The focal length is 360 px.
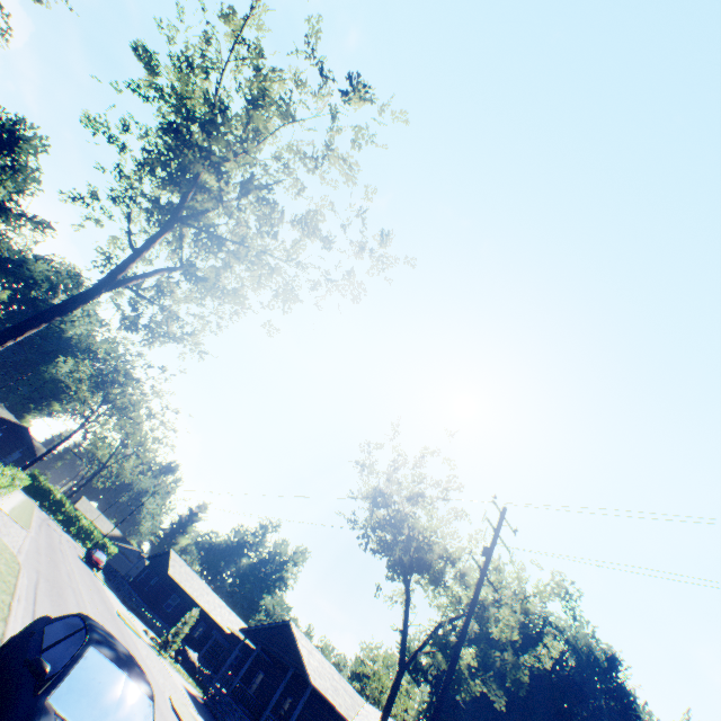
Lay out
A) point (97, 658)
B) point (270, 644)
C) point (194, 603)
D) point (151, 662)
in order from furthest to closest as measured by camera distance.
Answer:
point (194, 603), point (270, 644), point (151, 662), point (97, 658)

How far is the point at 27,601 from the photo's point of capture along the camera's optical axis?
11.8m

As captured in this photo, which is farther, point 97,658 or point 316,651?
point 316,651

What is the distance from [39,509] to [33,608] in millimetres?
56929

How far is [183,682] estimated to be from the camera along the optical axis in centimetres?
2503

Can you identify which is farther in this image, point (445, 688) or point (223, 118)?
point (223, 118)

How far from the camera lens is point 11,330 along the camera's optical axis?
13.9 meters

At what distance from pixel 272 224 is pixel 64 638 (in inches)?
674

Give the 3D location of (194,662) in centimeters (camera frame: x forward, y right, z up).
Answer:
(3309, -1525, -2777)

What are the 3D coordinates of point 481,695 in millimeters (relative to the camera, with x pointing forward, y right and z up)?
(36062, 12115, -33527)

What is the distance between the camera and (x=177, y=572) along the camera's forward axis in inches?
1734

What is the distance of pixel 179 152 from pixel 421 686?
186ft

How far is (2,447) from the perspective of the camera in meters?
68.0

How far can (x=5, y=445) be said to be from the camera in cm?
6825

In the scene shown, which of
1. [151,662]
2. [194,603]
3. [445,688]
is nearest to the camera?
[445,688]

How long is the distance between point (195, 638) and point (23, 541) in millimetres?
33083

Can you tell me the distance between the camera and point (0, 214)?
52406 mm

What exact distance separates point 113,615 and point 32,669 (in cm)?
2755

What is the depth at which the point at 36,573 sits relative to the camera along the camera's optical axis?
15969mm

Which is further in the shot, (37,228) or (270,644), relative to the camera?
(37,228)

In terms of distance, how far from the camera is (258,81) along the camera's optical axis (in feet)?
55.6

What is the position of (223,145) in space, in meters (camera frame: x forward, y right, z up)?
(17.69, -6.72, 10.53)

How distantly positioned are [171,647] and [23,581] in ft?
70.5
